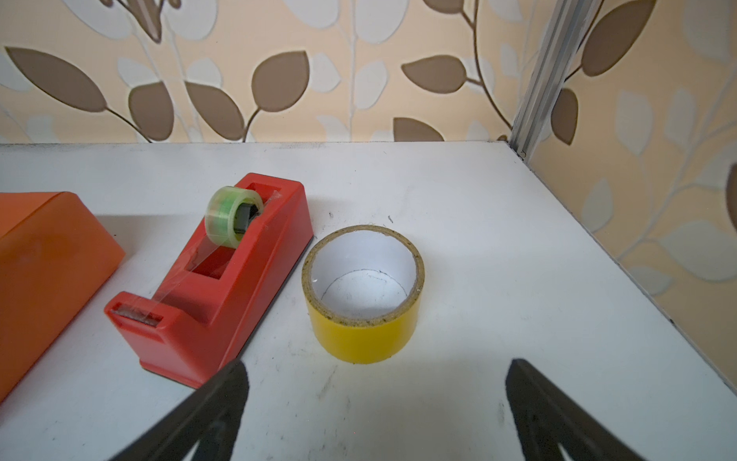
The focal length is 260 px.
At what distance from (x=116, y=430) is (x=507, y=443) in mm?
236

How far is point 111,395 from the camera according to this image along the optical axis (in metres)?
0.18

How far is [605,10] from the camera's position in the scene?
1.038 ft

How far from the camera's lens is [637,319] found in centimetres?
21.4

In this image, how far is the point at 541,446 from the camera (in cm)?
7.6

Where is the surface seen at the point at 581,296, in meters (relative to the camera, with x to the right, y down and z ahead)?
(0.191, 0.055, 0.230)

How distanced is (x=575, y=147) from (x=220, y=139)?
578mm

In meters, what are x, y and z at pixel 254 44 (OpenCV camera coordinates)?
(-0.172, -0.264, 0.399)

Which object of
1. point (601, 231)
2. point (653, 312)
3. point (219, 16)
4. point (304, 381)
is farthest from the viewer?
point (219, 16)

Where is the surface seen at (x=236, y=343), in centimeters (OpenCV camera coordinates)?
(-9.2, 7.4, 19.1)

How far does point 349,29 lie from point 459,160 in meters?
0.25

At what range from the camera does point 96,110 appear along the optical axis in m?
0.45

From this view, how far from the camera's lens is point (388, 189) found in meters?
0.35

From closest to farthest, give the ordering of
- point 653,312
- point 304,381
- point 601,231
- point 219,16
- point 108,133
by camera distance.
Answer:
point 304,381 < point 653,312 < point 601,231 < point 219,16 < point 108,133

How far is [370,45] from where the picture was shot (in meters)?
0.40

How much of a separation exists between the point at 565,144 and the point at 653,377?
1.022 ft

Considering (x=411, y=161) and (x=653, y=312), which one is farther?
(x=411, y=161)

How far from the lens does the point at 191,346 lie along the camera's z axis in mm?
158

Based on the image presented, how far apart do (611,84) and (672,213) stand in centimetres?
16.3

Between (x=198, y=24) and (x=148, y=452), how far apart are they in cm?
49.5

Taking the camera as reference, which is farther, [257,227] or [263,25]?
[263,25]

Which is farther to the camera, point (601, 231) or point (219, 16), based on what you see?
point (219, 16)

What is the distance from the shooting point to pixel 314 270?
201 mm
